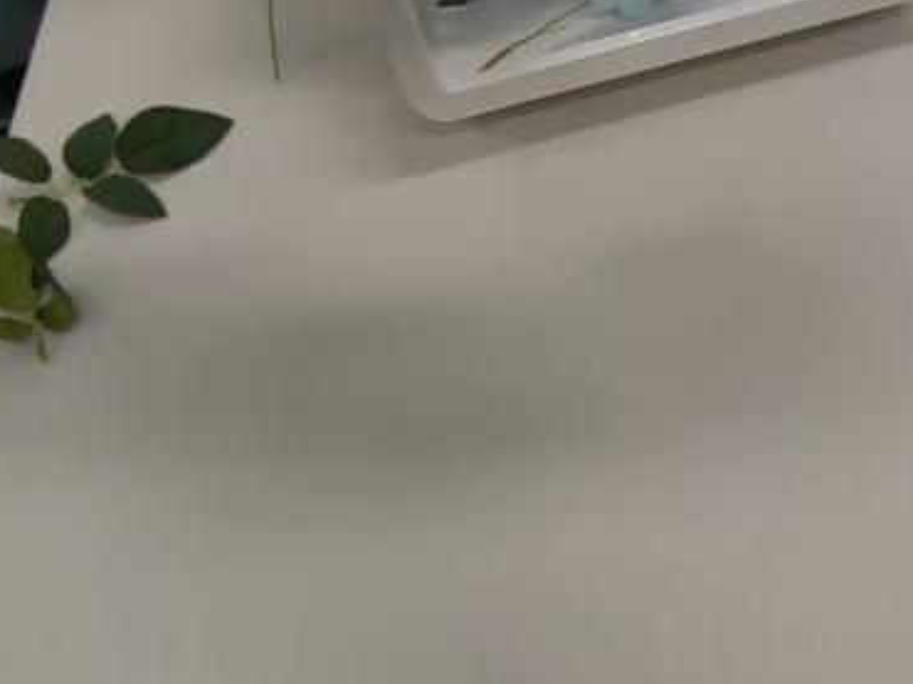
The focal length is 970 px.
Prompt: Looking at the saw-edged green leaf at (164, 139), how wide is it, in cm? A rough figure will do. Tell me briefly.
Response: Side to side, the width of the saw-edged green leaf at (164, 139) is about 6cm.

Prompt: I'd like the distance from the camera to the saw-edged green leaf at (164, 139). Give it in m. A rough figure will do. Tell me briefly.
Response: The estimated depth of the saw-edged green leaf at (164, 139) from the camera is 0.62m.

